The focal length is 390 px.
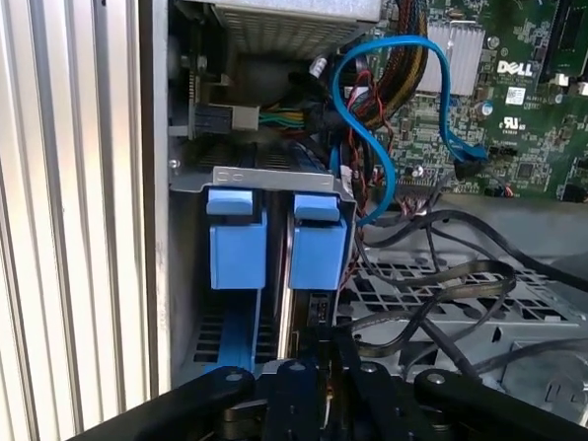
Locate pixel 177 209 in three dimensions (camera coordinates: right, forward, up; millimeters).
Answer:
(-43, 144, 4)

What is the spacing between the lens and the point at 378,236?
1.020 feet

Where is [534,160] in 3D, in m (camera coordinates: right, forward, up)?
(0.182, 0.294, 0.046)

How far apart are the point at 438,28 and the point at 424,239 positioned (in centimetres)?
15.3

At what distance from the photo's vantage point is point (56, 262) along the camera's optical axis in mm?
301

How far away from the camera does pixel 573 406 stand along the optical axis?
0.19 meters

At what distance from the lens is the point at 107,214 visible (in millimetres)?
294

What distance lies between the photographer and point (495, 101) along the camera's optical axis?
0.28 m

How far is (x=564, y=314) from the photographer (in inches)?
10.09

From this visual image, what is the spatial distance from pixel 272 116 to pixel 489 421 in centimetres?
15.9

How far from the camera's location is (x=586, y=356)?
0.25 metres

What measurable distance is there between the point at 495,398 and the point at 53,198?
0.30m

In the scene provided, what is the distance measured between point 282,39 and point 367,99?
66 mm

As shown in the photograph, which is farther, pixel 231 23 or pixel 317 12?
pixel 231 23

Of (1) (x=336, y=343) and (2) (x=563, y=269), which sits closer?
(1) (x=336, y=343)

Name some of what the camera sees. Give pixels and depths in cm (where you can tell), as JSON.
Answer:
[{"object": "disk", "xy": [317, 247], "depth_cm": 15.2}, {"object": "motherboard", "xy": [539, 89], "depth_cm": 27.7}, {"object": "blue data wire", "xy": [347, 111]}]

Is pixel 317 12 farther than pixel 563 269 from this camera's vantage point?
No

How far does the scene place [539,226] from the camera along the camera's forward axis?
0.33 metres
